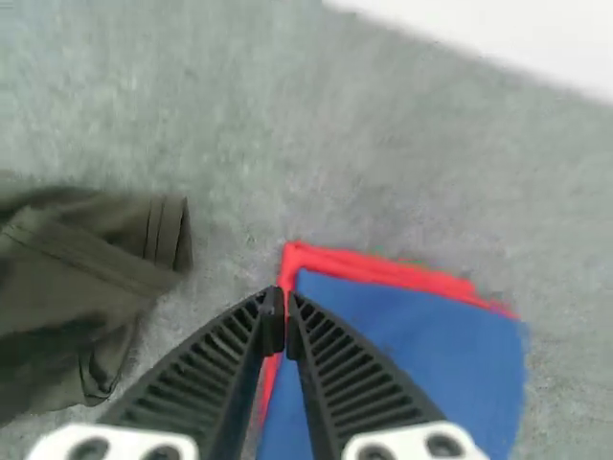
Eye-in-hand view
Operator: Which is farther from the spot the photo was taken from, the red-edged blue shirt seen at x=411, y=356 or pixel x=398, y=109?
A: the red-edged blue shirt seen at x=411, y=356
B: pixel x=398, y=109
Robot: B
Operator: If I'm looking through this camera, how far away is pixel x=259, y=215?
A: 0.309 meters
B: 0.215 meters
C: 0.638 meters
D: 0.444 meters
Robot: A
Operator: Along the viewing direction, how far away is pixel x=117, y=252?
A: 0.243 meters
B: 0.140 meters
Robot: A
Operator: I want to know how far pixel x=367, y=160 is from the camera.
A: 0.343 meters
B: 0.741 meters
Robot: A
Operator: how far behind pixel x=24, y=79, depth-wise, is pixel x=465, y=19?
A: 0.372 meters
B: 0.093 meters
C: 0.186 meters
D: 0.744 meters
Robot: B
